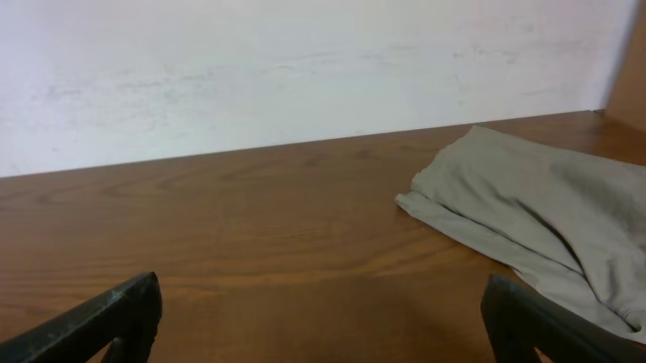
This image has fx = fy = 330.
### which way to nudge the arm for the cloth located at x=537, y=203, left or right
From what I can see, right.

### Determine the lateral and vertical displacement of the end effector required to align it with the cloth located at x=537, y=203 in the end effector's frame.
The gripper should go 241 millimeters to the right and 103 millimeters down.

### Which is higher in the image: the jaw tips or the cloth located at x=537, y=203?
In the image, the cloth located at x=537, y=203 appears higher than the jaw tips.

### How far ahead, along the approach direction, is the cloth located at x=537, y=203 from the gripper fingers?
Estimated 250 millimeters.

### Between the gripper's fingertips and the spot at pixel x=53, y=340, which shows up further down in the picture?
The spot at pixel x=53, y=340 is further down in the picture.

